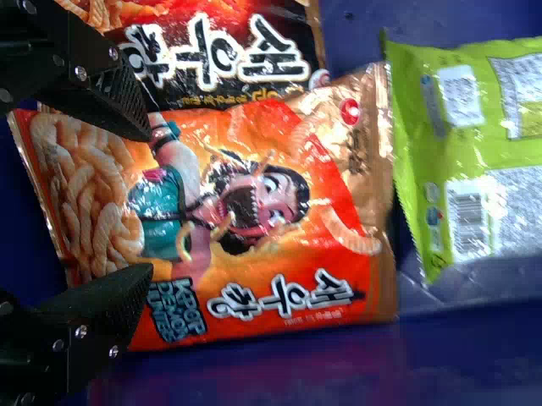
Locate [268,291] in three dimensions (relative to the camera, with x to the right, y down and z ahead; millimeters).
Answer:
(-4, 56, 205)

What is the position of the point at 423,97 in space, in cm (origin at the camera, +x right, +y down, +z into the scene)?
(9.4, -6.6, 21.0)

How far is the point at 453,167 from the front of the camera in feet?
0.655

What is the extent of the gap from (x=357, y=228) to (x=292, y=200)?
45 millimetres

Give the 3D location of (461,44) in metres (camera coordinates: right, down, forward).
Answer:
(0.151, -0.127, 0.267)

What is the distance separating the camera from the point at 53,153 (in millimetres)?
192

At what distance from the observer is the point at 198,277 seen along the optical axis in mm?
198

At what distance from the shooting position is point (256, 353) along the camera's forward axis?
0.726 ft

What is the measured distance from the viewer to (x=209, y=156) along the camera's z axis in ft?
0.613

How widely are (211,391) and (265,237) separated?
0.101 meters

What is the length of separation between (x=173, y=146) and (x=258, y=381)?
149mm

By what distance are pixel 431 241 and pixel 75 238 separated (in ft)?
0.717

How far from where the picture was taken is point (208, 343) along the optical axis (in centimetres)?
23.4

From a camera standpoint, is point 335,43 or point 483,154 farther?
point 335,43

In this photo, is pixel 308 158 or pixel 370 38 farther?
pixel 370 38

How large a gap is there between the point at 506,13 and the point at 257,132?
242 mm

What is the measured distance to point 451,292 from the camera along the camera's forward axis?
243mm

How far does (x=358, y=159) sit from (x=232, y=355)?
152mm

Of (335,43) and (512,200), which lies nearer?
(512,200)

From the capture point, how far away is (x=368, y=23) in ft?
0.891

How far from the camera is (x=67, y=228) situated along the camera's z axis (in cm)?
20.1
